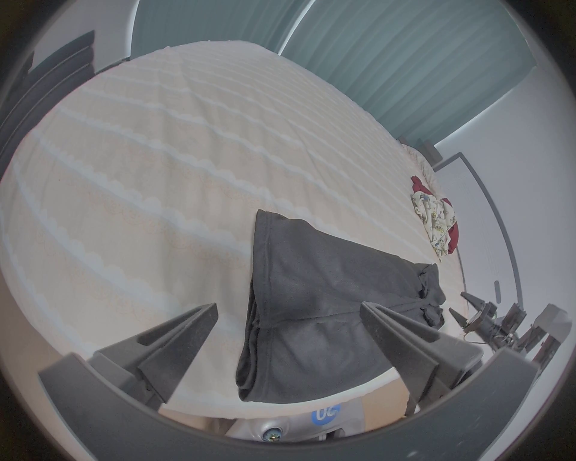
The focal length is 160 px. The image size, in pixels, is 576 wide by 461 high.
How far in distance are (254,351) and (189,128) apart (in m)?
0.296

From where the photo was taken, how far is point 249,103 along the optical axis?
0.274 m

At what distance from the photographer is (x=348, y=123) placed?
52.3 centimetres

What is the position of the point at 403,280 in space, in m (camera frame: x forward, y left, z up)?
(0.270, -0.245, -0.105)

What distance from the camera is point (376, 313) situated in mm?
75

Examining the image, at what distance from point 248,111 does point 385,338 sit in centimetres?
37.7

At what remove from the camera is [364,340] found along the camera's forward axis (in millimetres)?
172

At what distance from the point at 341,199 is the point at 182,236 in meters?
0.263

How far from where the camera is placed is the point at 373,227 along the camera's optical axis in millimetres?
305

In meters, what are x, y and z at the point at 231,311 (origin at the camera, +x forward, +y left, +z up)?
(0.133, 0.053, -0.076)

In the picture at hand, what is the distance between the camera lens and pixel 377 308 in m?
0.078

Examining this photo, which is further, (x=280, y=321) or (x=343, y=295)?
(x=343, y=295)

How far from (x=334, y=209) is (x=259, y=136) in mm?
184

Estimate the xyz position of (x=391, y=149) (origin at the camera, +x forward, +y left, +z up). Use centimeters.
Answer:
(73.5, -60.6, 47.0)

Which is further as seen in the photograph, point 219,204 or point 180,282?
point 219,204

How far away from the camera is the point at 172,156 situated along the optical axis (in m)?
0.159

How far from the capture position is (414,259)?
360mm

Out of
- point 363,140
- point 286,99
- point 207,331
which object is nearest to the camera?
point 207,331

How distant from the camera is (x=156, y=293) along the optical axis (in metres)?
0.107

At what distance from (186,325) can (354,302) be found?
0.193 m

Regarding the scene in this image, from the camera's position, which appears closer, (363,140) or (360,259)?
(360,259)

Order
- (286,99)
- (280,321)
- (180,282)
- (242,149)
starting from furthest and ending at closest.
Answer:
(286,99) > (242,149) > (280,321) > (180,282)

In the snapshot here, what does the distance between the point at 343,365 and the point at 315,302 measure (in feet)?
0.309
